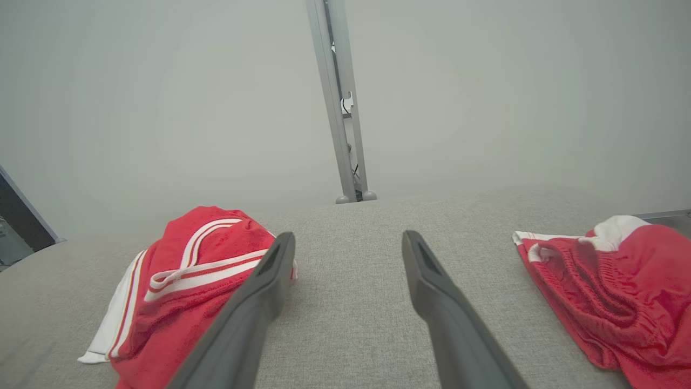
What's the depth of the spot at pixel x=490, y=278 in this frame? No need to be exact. 0.26 meters, roughly.
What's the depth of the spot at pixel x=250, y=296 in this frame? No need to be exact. 0.08 meters, roughly.
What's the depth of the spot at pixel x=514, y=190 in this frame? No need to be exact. 0.40 meters, roughly.
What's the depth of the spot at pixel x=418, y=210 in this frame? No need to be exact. 0.39 meters, roughly.
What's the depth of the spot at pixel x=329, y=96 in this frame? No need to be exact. 0.62 meters, roughly.
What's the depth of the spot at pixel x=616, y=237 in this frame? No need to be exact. 0.22 meters, roughly.
